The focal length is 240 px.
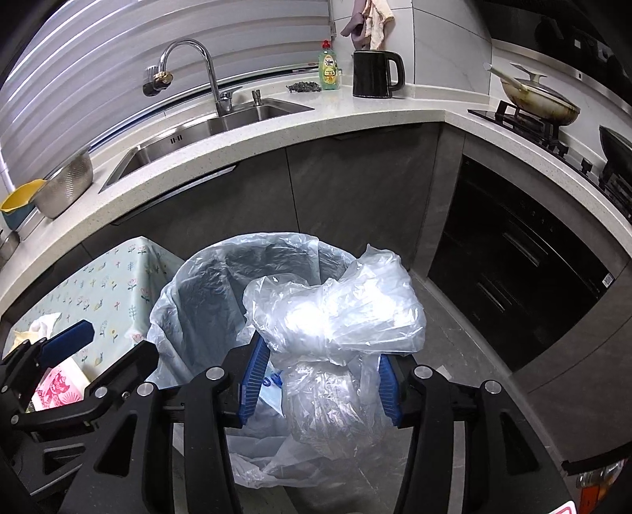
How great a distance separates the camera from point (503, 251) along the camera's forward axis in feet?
1.970

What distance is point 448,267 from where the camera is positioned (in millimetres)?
879

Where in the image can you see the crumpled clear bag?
(336,316)

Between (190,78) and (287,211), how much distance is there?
2.429ft

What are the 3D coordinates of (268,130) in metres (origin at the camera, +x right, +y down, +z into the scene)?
(-0.094, -0.263, 0.418)

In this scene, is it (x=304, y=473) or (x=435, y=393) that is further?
(x=304, y=473)

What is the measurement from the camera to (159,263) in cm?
34.4

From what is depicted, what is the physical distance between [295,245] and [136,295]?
0.219m

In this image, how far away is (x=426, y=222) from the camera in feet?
2.870

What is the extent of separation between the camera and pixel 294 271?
0.308 m

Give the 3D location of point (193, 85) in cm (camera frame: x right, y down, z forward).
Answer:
(-49.0, -71.2, 67.6)

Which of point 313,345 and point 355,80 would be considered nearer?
point 313,345

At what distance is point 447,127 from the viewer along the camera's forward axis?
580 millimetres

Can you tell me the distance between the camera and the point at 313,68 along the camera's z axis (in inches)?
32.96

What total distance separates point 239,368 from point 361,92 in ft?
2.640

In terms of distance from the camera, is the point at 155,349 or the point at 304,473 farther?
the point at 304,473

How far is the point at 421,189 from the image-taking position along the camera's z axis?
753 mm

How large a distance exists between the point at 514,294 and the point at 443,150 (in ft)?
1.707
